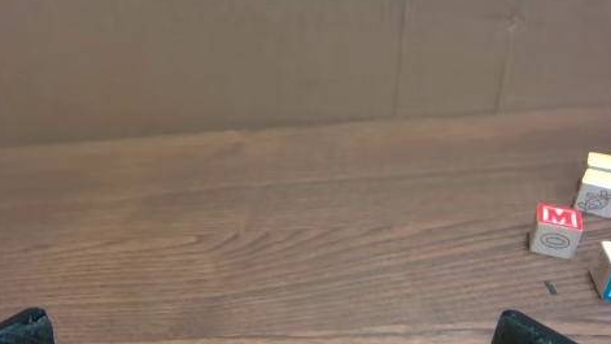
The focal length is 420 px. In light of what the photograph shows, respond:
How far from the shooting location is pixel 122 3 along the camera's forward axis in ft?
1.79

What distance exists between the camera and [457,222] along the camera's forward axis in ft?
1.33

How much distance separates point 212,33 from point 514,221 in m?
0.43

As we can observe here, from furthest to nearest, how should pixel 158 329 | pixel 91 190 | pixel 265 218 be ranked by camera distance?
pixel 91 190, pixel 265 218, pixel 158 329

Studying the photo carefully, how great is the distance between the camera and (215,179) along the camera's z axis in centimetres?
49.0

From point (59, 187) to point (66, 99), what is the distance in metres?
0.18

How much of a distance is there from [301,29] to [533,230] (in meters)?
0.37

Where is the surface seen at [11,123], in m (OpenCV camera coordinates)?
(-0.464, -0.076, 0.623)

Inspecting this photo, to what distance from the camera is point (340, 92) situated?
612mm

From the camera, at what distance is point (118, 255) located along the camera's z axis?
37.3 cm

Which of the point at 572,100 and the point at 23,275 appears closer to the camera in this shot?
the point at 23,275

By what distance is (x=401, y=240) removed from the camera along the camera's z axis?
384 mm

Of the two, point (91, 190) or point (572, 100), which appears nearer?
point (91, 190)

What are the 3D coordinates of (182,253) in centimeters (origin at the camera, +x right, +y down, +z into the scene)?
(-11.3, 7.4, 37.4)

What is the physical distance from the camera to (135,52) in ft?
1.89

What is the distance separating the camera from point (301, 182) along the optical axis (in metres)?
0.48

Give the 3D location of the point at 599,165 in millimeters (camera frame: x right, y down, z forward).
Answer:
(280, -6, 428)

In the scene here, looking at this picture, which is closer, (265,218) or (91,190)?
(265,218)

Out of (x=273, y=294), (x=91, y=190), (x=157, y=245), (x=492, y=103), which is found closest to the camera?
(x=273, y=294)

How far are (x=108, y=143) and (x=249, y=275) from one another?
37.1 cm

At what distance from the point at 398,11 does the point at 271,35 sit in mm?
168

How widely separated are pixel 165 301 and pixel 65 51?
1.434ft

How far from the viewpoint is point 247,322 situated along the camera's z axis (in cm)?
30.4
